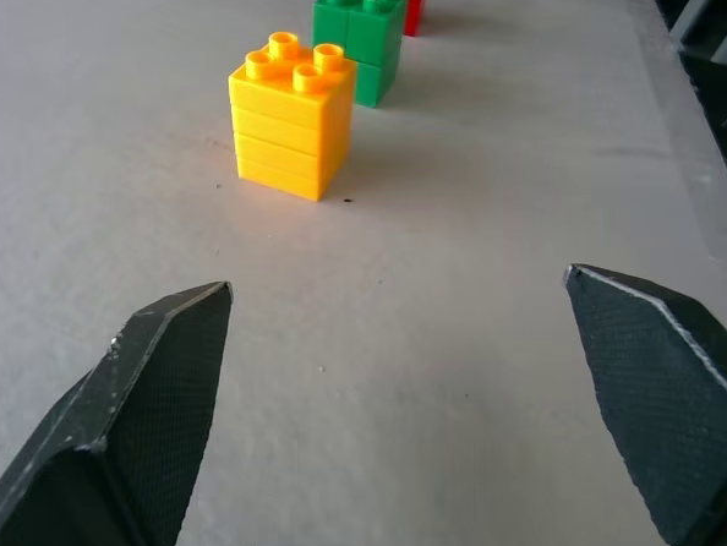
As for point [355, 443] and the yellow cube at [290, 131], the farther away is the yellow cube at [290, 131].
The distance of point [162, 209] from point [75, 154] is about 0.048 metres.
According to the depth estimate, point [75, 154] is 0.174 metres from the camera.
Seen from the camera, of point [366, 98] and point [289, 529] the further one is point [366, 98].
